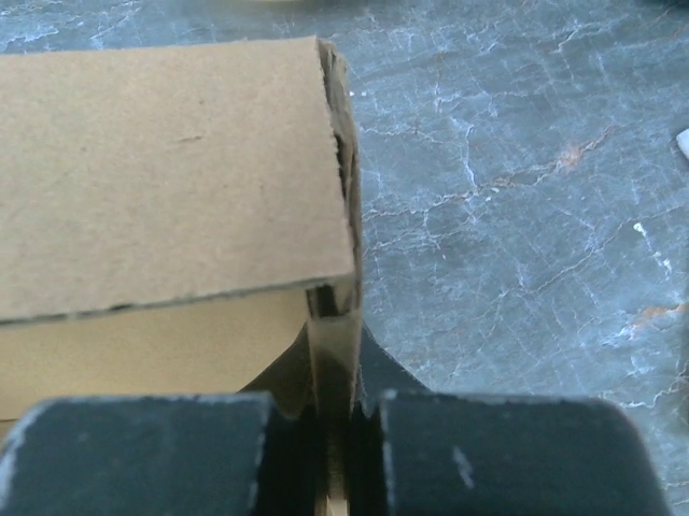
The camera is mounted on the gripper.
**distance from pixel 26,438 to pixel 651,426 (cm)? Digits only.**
27.2

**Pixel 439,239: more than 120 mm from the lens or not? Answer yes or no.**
Yes.

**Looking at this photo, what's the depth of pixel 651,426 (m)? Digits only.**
0.217

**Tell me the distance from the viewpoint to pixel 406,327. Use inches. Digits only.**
8.8

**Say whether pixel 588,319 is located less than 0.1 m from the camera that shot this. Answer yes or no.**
No.

